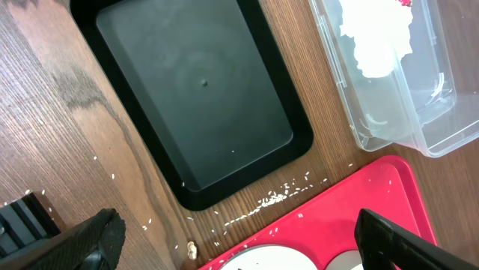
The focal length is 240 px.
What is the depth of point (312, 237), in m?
0.37
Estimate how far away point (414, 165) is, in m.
0.40
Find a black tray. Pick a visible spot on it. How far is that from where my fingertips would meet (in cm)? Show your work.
Where the fingertips would meet: pixel (237, 221), depth ≈ 9.5 cm
Black tray: pixel (187, 52), depth ≈ 30.2 cm
Forward = object depth − fingertip depth = 30.2 − 9.5 = 20.7 cm
Right of the fingertips ≈ -6.5 cm
Down from the fingertips ≈ -13.7 cm
Distance = √(forward² + right² + down²) = √(20.7² + (-6.5)² + (-13.7)²) = 25.7 cm
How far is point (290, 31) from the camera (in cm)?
32.8
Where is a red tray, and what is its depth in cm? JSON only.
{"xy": [315, 231], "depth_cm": 37.4}
